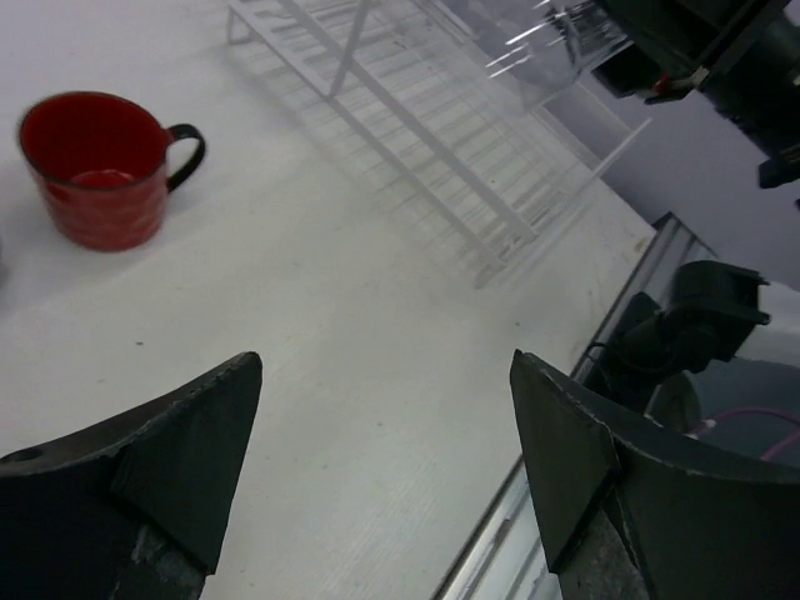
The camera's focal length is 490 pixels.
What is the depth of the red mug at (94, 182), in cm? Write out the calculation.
Real span ~ 11.2 cm
Endpoints: (72, 240), (127, 100)
Span in the image = sqrt((127 - 72)**2 + (240 - 100)**2) = 150 px
Depth = focal length * real span / span in the image = 490 * 11.2 / 150 = 36.6 cm
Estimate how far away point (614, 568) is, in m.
0.087
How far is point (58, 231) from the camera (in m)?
0.376
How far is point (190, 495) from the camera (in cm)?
10.9
